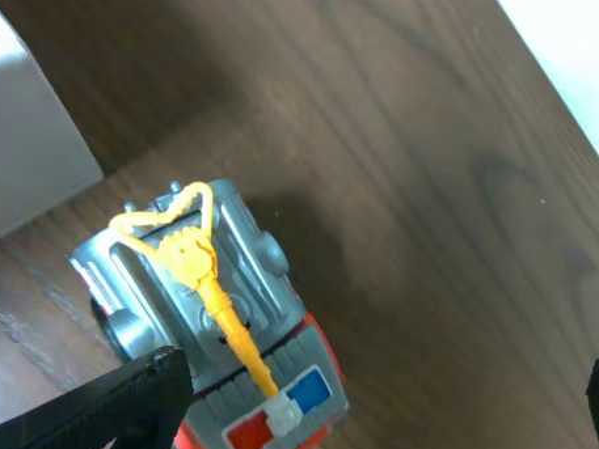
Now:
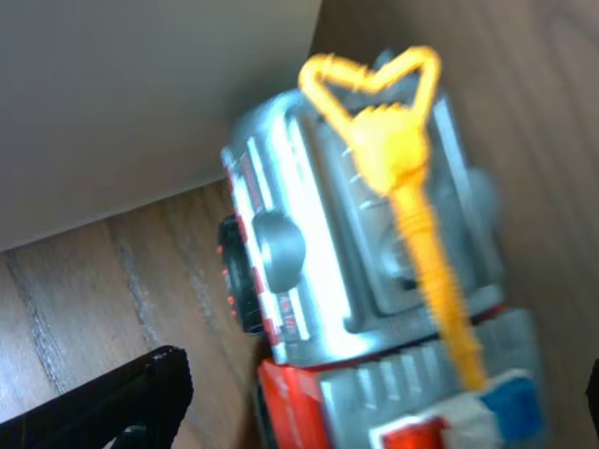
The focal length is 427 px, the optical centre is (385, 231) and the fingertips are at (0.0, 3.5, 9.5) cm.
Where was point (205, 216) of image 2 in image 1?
[46, 243]
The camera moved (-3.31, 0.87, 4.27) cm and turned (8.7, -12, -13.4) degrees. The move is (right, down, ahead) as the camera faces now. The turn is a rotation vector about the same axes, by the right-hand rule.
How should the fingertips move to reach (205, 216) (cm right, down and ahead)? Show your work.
In image 1: (46, 243)
Lens distortion: small, but there's too little parallax to triangulate reliably
Depth by eye ≈ 13.0 cm
Right of the camera = (x - centre x) · depth / focal length = (205 - 385) · 13.0 / 427 = -5.5 cm
Down from the camera = (y - centre y) · depth / focal length = (216 - 231) · 13.0 / 427 = -0.5 cm
From the fingertips = (right, down, depth) - fingertips = (-5.5, -0.5, 13.0) - (0.0, 3.5, 9.5) = (-5.5, -4.0, 3.5) cm
Between the fingers? no
